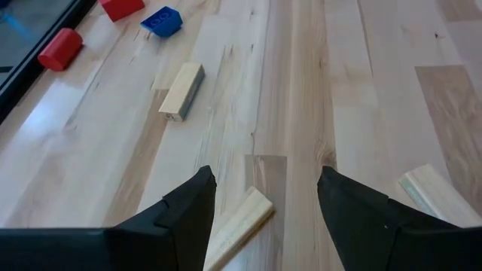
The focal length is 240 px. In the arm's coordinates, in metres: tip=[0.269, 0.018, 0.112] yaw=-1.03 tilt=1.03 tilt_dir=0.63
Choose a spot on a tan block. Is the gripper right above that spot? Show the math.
Tan block: pixel (240, 224)
Where the gripper would land: (277, 242)
Error right in the picture: about -0.026 m
Error up in the picture: about 0.010 m
Picture right, in the arm's axes = (cos(yaw), sin(yaw)) = (cos(-1.03), sin(-1.03)) = (0.515, -0.857)
Picture up, in the arm's axes = (-sin(yaw), cos(yaw)) = (0.857, 0.515)
Move = error right * picture right + error up * picture up = -0.026 * (0.515, -0.857) + 0.010 * (0.857, 0.515) = (-0.005, 0.027) m
Goal = tip + move = (0.269, 0.018) + (-0.005, 0.027) = (0.264, 0.045) m
Distance to move = sqrt((-0.005)^2 + 0.027^2) = 0.027 m
Lined up (within 0.02 m)? 0.027 >= 0.02, so no
